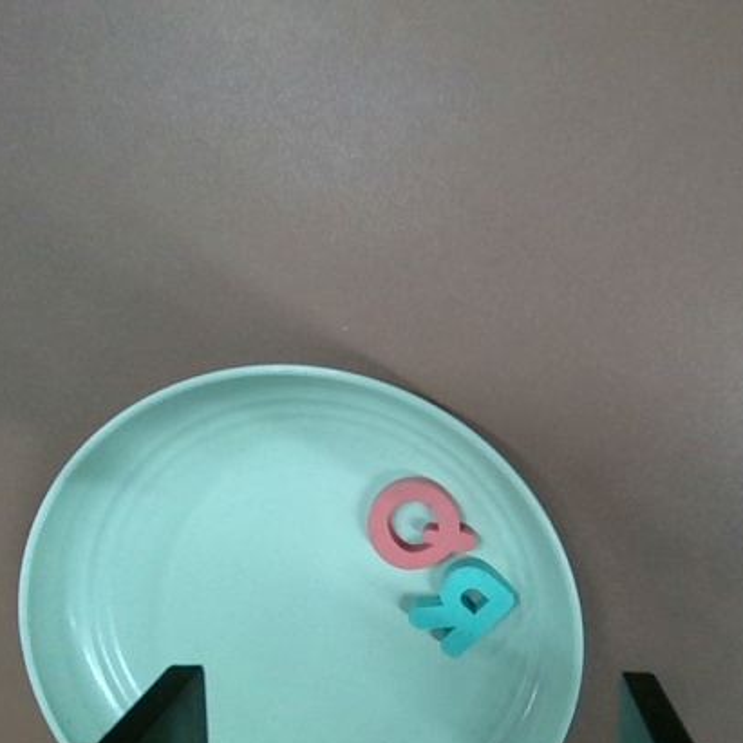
Q: How far must I translate sideways so my jaws align with the pale mint green round plate at <201, 545>? Reply in plain English.
A: About 8.5 centimeters left.
Q: tell me up or down in the wrist image to point at the pale mint green round plate at <201, 545>
Reply in plain English.
A: Up in the wrist-cam view.
Q: What is the remaining forward travel for the fingers to reach the pale mint green round plate at <201, 545>? Reply in plain English.
A: 9.8 centimeters from the fingertips.
